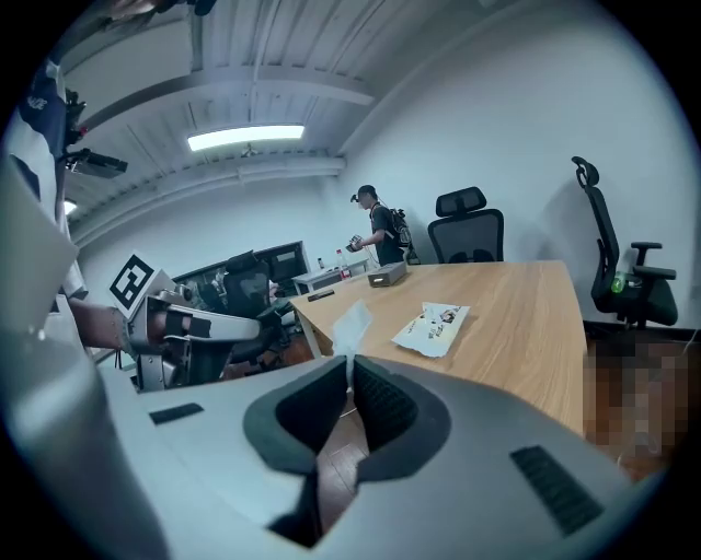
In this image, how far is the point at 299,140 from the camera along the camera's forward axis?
219.9 cm

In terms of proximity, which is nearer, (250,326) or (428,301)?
(250,326)

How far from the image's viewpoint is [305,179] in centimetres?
281.3

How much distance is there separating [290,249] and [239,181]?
1.414 meters

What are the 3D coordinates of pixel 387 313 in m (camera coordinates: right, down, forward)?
(0.113, 0.108, 0.489)

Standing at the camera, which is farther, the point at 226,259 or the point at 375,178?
the point at 226,259

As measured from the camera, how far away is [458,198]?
973 mm

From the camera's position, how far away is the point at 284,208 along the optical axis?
8.911 ft

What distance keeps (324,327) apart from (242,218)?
111.67 inches

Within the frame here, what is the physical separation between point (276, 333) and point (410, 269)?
109.2 cm

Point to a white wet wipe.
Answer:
[352,326]

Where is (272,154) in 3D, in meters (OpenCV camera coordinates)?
(-1.344, -2.131, 2.305)

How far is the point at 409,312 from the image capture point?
45.1 centimetres

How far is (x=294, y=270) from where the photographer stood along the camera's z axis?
2.945 metres

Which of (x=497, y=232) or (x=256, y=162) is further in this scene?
(x=256, y=162)

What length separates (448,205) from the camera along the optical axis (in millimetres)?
1015

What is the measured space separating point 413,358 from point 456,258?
1.024 meters

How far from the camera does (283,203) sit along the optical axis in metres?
2.696
